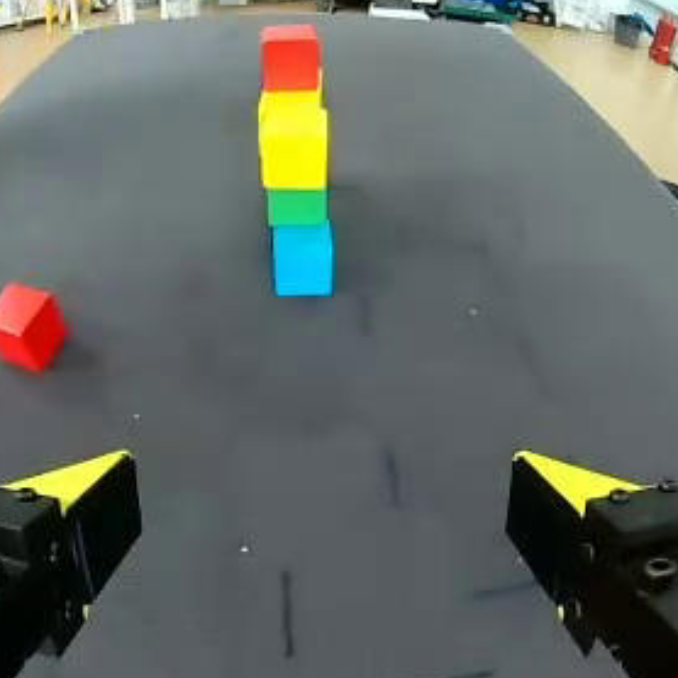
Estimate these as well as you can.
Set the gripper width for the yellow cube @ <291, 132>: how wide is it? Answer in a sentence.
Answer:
To grasp the yellow cube @ <291, 132>, the gripper must open about 3.0 centimeters.
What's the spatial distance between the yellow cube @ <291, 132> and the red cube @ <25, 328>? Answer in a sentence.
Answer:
The straight-line distance between the yellow cube @ <291, 132> and the red cube @ <25, 328> is 15.6 centimeters.
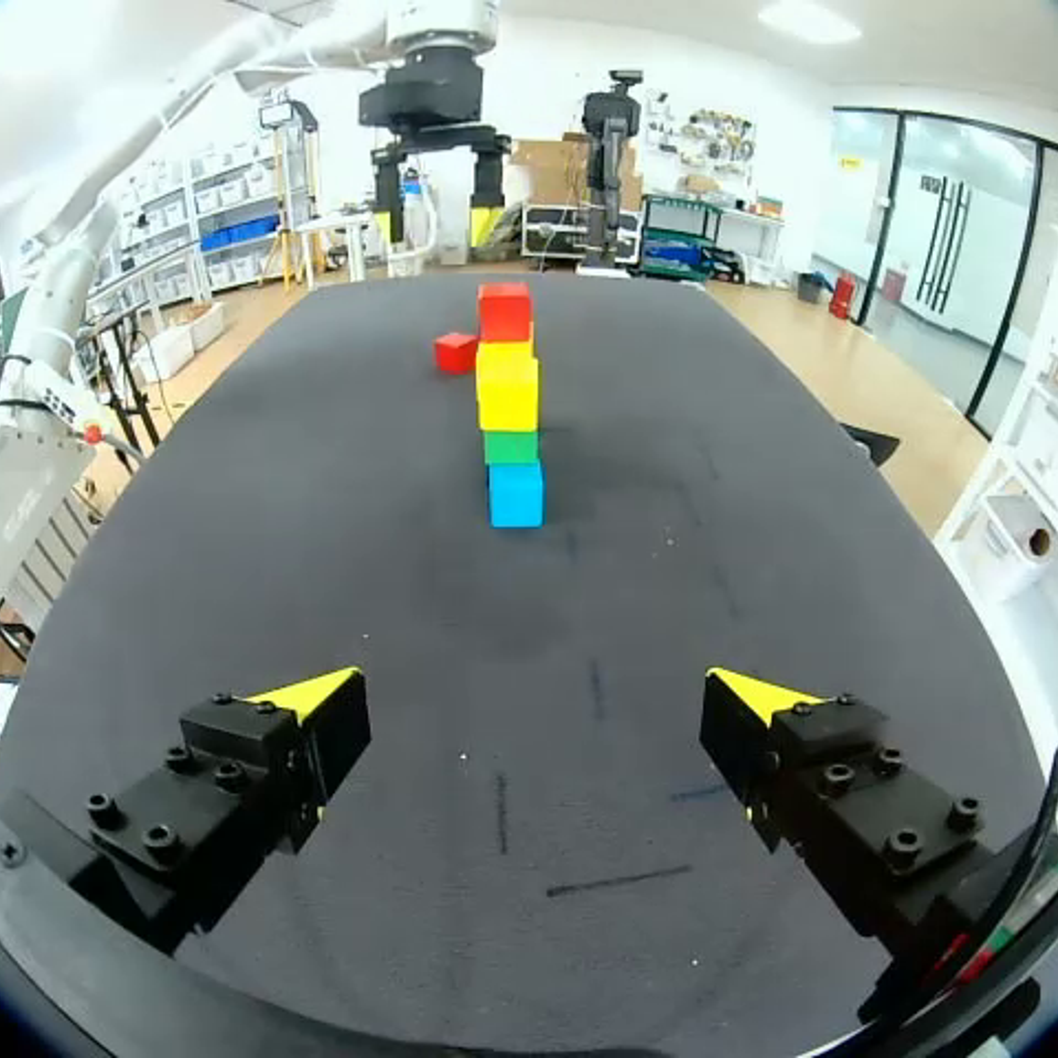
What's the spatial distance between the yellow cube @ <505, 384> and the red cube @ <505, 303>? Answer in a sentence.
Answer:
The straight-line distance between the yellow cube @ <505, 384> and the red cube @ <505, 303> is 5.9 centimeters.
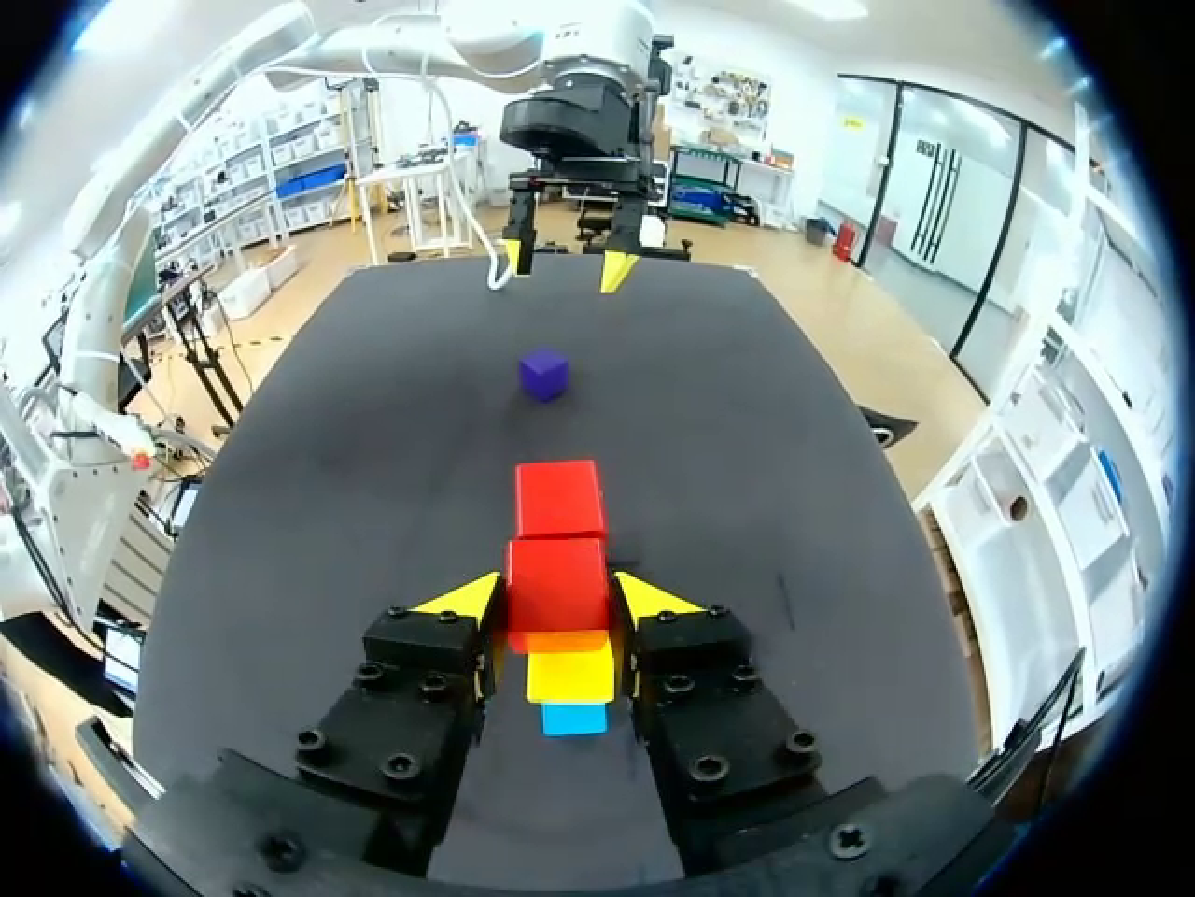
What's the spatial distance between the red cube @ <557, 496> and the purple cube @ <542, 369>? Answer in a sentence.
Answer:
The straight-line distance between the red cube @ <557, 496> and the purple cube @ <542, 369> is 20.7 centimeters.
